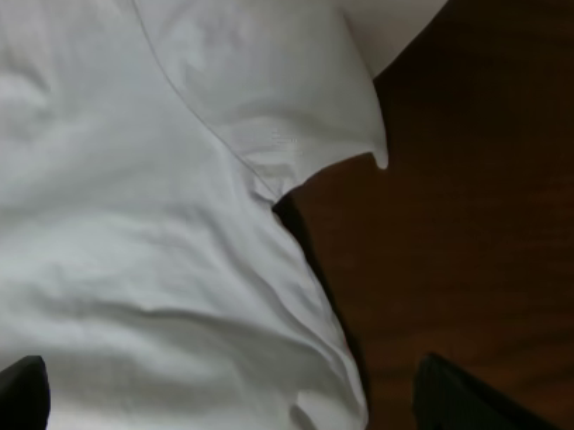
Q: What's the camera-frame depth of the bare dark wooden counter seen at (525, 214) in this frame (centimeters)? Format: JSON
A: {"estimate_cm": 27.2}
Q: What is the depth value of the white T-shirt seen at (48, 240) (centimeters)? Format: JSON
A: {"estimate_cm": 25.3}
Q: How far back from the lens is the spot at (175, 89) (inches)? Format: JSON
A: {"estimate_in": 10.1}
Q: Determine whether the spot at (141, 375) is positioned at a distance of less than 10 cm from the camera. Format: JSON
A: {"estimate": false}
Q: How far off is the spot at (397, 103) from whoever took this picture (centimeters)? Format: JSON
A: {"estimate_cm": 26.7}
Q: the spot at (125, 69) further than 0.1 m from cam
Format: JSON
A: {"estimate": true}
